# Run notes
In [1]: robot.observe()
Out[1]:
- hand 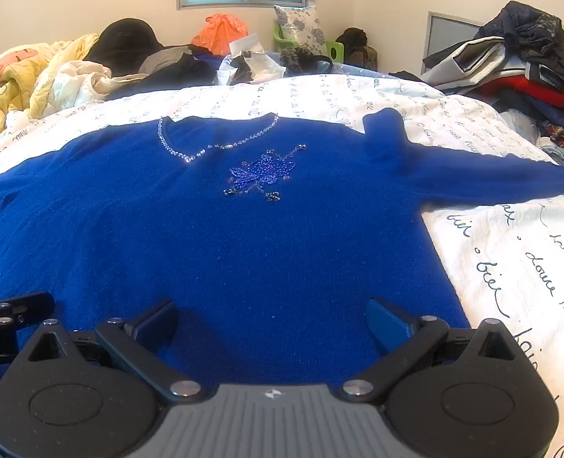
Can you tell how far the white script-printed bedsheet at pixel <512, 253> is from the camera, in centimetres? about 18.3 cm
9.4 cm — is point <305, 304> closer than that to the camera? nope
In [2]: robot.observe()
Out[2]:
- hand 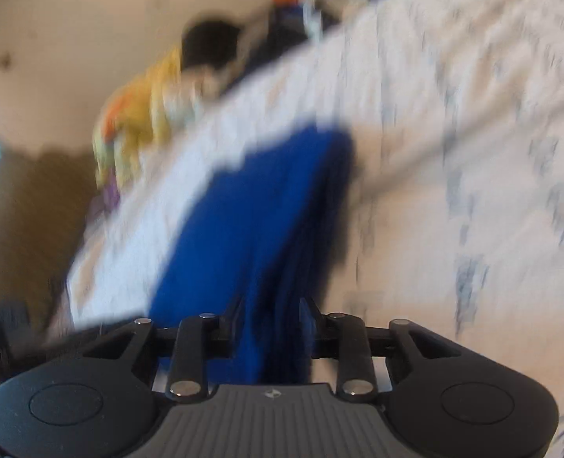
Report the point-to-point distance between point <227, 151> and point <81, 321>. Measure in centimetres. about 53.0 cm
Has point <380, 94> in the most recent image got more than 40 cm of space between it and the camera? nope
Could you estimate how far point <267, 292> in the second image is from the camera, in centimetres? about 17.3 cm
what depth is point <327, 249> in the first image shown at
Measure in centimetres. about 17.8 cm
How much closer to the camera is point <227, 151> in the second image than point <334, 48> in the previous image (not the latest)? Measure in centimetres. 169.4 cm
